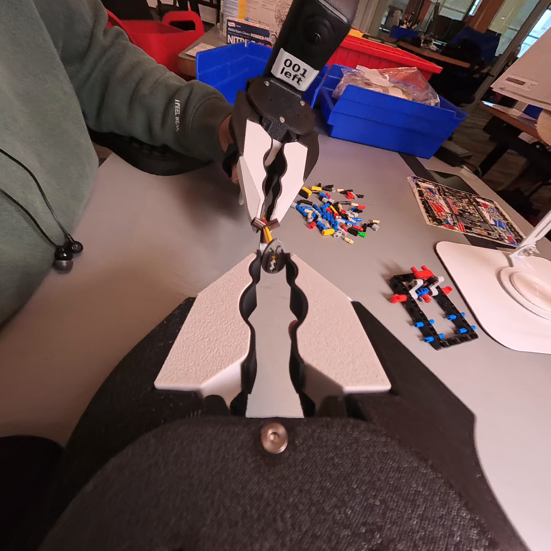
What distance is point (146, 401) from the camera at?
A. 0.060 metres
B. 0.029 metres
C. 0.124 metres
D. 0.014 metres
A.
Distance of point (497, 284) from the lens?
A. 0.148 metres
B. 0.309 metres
B.
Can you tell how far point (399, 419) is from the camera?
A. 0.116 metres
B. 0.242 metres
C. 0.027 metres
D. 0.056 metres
D.
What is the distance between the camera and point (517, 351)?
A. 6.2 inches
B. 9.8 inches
B.
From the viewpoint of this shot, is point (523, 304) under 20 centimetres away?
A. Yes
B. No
B.
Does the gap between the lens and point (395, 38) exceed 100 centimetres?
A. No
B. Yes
B.
